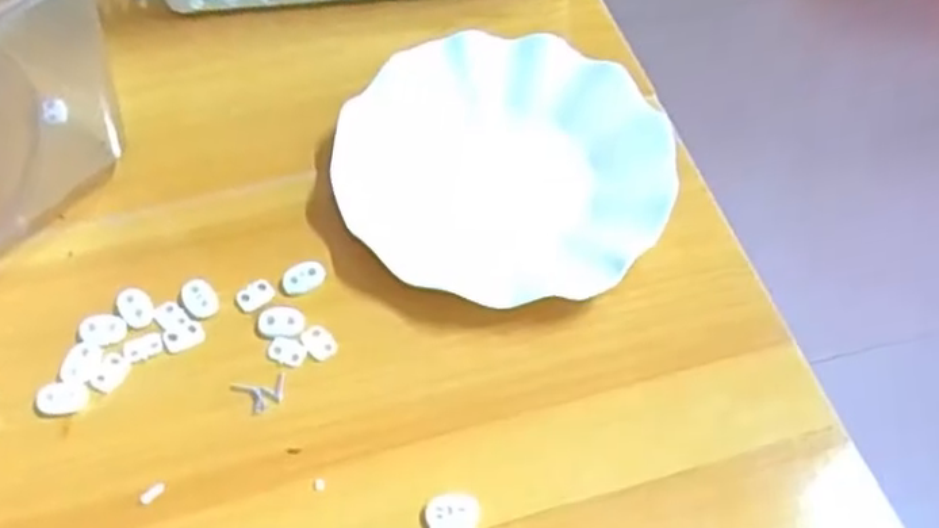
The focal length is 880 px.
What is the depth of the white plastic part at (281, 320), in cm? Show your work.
Endpoints: (256, 322), (305, 320)
Real size ≈ 2.5 cm
Size in the image = √((305 - 256)² + (322 - 320)²) = 49 px
Depth = focal length · real size / size in the image = 880 · 2.5 / 49 = 44.9 cm
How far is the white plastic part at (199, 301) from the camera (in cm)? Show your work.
Endpoints: (199, 278), (199, 319)
Real size ≈ 2.1 cm
Size in the image = 319 - 278 = 41 px
Depth = focal length · real size / size in the image = 880 · 2.1 / 41 = 45.1 cm
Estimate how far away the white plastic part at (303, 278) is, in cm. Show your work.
Endpoints: (281, 287), (325, 267)
Real size ≈ 2.5 cm
Size in the image = √((325 - 281)² + (287 - 267)²) = 48 px
Depth = focal length · real size / size in the image = 880 · 2.5 / 48 = 45.8 cm
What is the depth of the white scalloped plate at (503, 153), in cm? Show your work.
Endpoints: (329, 172), (678, 172)
Real size ≈ 19.2 cm
Size in the image = 678 - 329 = 349 px
Depth = focal length · real size / size in the image = 880 · 19.2 / 349 = 48.4 cm
